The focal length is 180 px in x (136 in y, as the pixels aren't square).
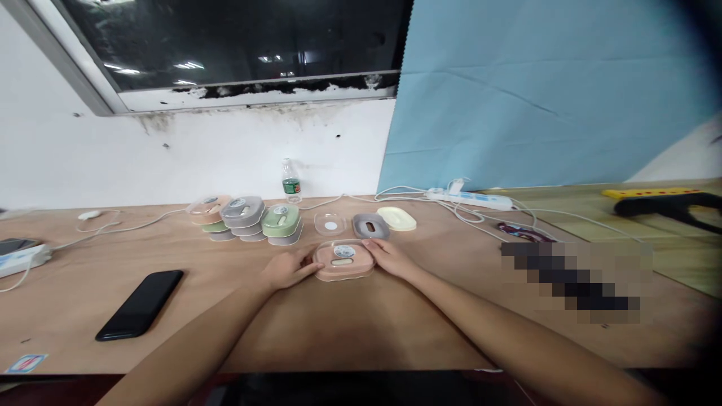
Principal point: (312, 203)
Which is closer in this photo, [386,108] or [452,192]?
[386,108]

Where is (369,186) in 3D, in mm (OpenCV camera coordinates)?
(232, -91, 723)

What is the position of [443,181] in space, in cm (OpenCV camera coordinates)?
(53.2, -12.0, 72.0)

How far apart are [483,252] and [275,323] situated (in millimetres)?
499

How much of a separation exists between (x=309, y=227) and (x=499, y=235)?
506mm

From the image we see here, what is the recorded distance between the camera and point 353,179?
70.2 cm

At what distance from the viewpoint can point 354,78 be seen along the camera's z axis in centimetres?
52.3

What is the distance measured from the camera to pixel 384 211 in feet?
1.957

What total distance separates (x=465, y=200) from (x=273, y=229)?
0.666 m

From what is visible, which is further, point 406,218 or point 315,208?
point 315,208

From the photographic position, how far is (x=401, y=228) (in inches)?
20.20

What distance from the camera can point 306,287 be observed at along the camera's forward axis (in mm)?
363

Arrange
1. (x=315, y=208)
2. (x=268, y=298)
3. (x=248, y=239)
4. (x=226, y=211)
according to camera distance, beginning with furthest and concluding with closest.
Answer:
(x=315, y=208) → (x=248, y=239) → (x=226, y=211) → (x=268, y=298)

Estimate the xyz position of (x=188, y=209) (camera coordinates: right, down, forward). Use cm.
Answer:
(-34.1, 2.2, 49.3)

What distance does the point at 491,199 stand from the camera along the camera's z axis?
0.623 m

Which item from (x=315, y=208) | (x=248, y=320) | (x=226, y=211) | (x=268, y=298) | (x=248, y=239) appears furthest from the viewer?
(x=315, y=208)

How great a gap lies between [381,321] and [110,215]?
1.117 m

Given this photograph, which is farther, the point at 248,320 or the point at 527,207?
the point at 527,207

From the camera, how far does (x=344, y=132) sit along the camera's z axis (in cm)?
59.3

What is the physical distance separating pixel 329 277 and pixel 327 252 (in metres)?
0.066

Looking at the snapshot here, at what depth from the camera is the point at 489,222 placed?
52.1 cm

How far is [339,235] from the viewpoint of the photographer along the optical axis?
51.7 cm

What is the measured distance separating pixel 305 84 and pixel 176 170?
62.2 centimetres
